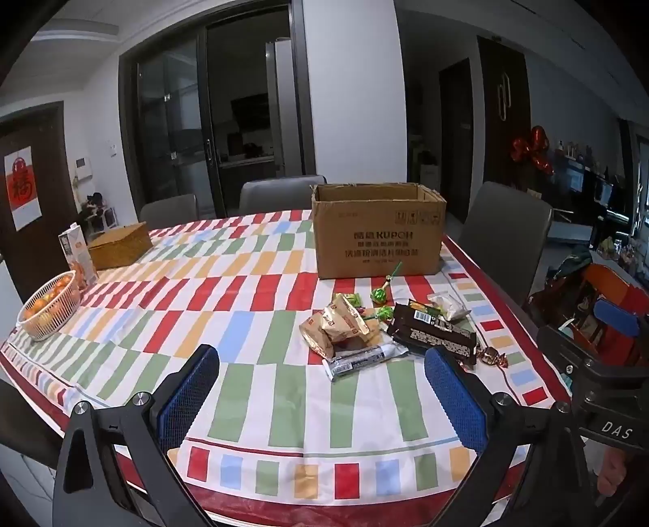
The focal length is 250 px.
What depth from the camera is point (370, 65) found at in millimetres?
1115

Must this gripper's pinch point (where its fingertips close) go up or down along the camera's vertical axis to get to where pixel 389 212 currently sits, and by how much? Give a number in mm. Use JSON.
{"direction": "up", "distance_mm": 140}

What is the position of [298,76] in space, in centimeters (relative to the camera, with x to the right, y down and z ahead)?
(-14.5, -124.7, 118.4)

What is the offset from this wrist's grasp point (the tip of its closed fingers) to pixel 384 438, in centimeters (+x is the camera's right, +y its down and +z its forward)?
(6.3, 12.8, 7.5)

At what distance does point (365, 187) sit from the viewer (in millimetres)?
511

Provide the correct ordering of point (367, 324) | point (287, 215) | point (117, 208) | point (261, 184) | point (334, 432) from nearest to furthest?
1. point (334, 432)
2. point (367, 324)
3. point (287, 215)
4. point (261, 184)
5. point (117, 208)

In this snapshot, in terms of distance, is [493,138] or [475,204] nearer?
[475,204]

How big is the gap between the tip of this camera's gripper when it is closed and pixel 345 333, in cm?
17.3

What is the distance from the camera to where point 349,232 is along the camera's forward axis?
0.417 m

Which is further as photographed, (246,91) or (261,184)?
(246,91)

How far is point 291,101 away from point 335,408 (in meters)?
1.754

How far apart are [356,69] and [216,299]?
1.551 metres

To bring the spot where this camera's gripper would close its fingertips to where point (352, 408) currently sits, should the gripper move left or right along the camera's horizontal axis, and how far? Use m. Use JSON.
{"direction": "right", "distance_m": 0.034}

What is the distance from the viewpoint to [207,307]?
420mm

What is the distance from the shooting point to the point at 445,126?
9.240ft

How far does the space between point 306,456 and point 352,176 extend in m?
1.583

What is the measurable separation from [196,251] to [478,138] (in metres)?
2.872

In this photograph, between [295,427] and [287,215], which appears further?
[287,215]

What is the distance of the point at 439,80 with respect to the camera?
2489 mm

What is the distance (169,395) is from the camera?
0.214ft

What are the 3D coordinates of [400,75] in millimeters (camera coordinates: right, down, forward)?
(498, -1262, 1137)

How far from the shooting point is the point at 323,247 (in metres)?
0.434

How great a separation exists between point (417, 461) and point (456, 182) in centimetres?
347.7

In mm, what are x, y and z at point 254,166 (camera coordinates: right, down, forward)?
(-988, -1606, 3338)

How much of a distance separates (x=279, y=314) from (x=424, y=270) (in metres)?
0.283

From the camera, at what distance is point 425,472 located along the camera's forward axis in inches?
6.45

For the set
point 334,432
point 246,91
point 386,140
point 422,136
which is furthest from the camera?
point 422,136
